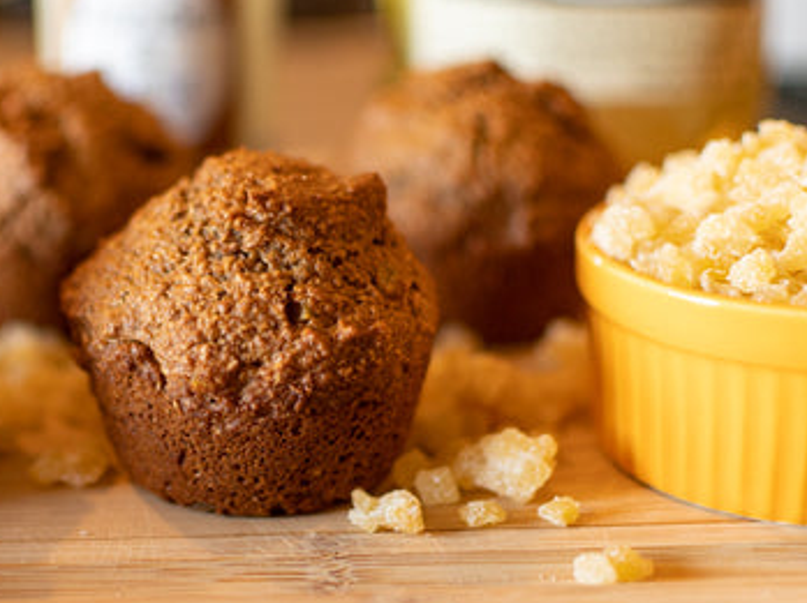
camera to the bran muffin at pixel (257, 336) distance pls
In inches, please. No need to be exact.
13 in.
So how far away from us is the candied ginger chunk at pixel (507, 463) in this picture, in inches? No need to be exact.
13 in.
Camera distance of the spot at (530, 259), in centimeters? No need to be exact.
41 cm.
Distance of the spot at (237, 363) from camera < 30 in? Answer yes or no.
Yes.
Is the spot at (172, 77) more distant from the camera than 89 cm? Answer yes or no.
No.
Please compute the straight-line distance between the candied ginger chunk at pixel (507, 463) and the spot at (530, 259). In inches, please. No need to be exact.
3 in.
